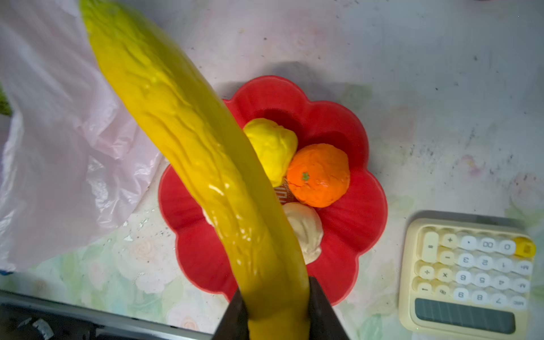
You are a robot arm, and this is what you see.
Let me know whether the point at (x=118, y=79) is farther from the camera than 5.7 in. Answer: No
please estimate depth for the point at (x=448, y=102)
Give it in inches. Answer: Roughly 9.0 in
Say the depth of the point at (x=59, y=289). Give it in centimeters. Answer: Roughly 32.3 cm
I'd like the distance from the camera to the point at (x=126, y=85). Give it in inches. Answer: Roughly 2.5 in
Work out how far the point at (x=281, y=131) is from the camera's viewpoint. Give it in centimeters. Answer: Roughly 20.2 cm
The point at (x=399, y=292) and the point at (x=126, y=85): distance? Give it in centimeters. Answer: Roughly 32.6 cm
